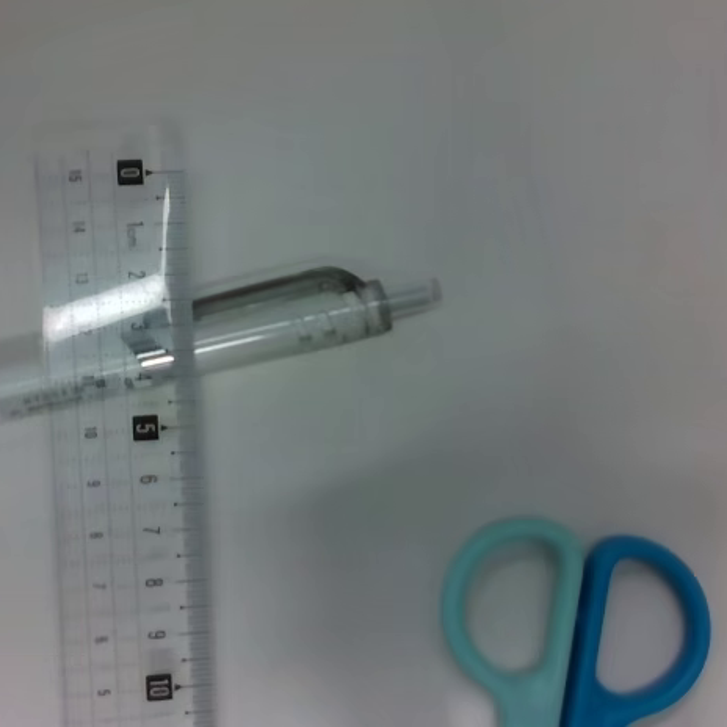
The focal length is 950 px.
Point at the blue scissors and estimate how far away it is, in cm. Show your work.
Pixel: (560, 691)
Opposite edges: (442, 622), (710, 622)
Size in the image = 710 - 442 = 268 px
True size ~ 5.3 cm
Depth = focal length * true size / size in the image = 950 * 5.3 / 268 = 18.8 cm
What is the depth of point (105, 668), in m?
0.187
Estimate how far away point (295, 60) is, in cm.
20.4
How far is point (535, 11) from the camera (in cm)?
20.6
